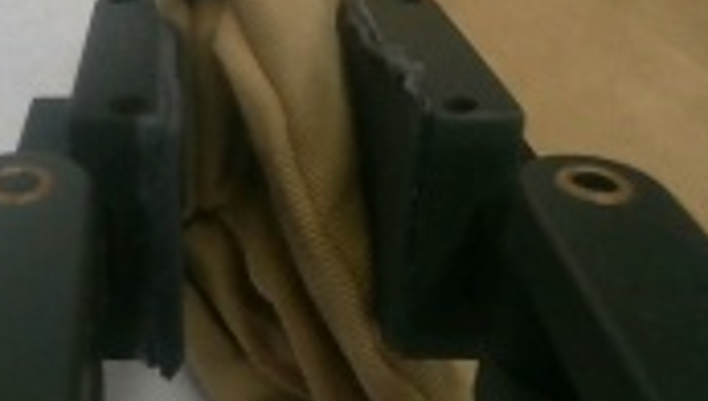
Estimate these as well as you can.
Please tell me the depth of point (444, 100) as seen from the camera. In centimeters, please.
~7.8 cm

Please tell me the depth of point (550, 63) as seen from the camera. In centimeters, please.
~13.0 cm

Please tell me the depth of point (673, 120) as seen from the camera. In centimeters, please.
~13.6 cm

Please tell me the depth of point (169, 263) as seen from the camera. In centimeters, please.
~7.8 cm

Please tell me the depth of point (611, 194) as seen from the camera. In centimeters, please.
~7.5 cm

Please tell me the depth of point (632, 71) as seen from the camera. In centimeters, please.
~13.8 cm

